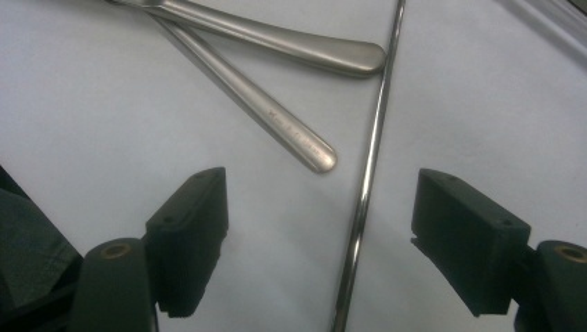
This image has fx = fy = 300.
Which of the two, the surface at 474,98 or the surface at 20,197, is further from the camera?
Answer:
The surface at 20,197
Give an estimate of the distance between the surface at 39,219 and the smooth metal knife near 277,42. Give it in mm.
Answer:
170 millimeters
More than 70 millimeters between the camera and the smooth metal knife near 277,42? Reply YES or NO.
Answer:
YES
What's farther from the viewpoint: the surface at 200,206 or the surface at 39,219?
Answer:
The surface at 39,219
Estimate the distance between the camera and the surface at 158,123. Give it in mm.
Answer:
142 millimeters
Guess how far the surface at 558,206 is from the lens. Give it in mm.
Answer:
137 millimeters
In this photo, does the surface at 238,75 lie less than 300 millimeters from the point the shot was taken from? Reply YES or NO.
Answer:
YES
